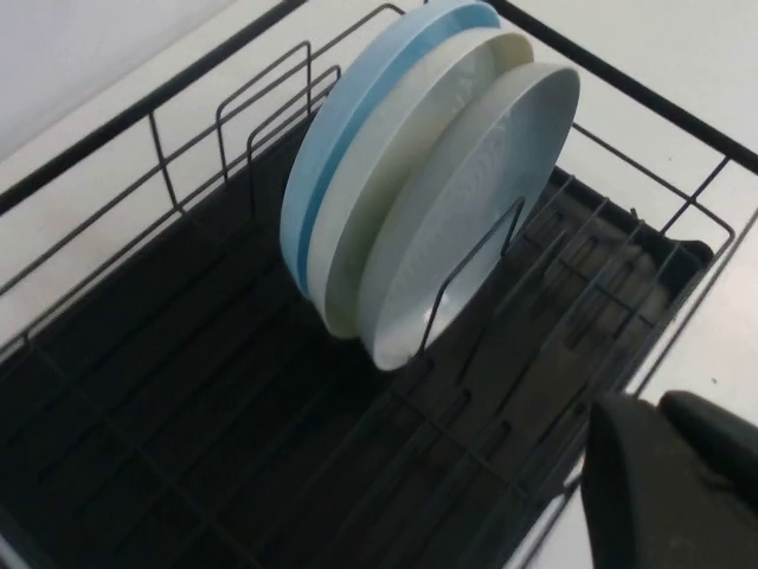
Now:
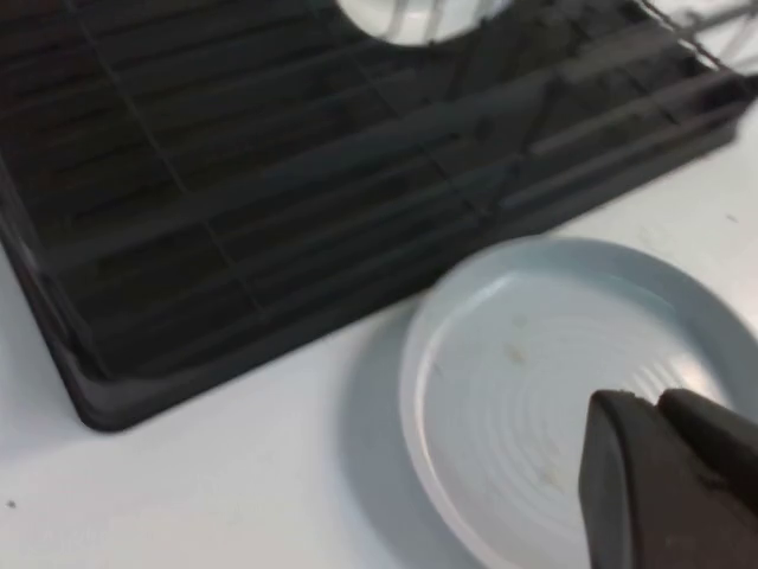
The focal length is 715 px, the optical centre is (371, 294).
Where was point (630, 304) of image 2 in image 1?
hidden
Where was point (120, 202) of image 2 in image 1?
out of view
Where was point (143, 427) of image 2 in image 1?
out of view
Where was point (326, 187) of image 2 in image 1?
[394, 487]
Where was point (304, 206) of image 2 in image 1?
[383, 516]
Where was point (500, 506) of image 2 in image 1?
out of view
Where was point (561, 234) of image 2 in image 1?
hidden
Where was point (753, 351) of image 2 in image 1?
out of view
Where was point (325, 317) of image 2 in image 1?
out of view
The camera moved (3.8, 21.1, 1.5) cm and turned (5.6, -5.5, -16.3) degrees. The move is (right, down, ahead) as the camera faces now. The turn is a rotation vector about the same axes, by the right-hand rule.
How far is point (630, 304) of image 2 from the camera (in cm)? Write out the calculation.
Same point in image 1: hidden, so can't triangulate
Depth ≈ 37.5 cm
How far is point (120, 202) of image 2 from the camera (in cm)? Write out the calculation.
Same point in image 1: out of view, so can't triangulate
Depth ≈ 36.8 cm
